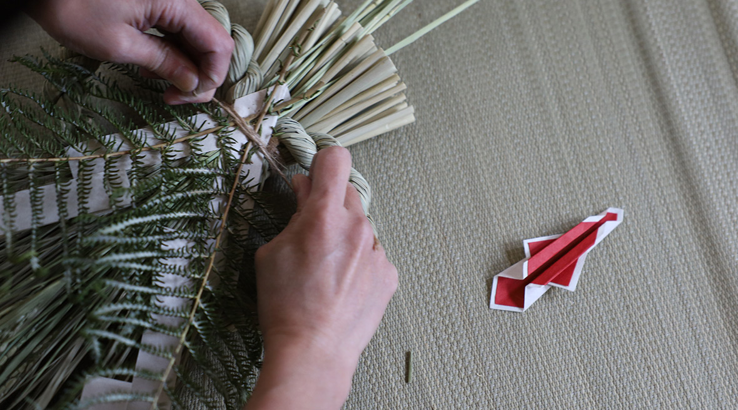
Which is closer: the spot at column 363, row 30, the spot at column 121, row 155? the spot at column 121, row 155
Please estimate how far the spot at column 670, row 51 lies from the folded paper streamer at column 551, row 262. 18.5 centimeters
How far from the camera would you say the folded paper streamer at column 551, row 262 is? 41.7 centimeters
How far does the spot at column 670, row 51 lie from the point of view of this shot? 45.4 centimeters
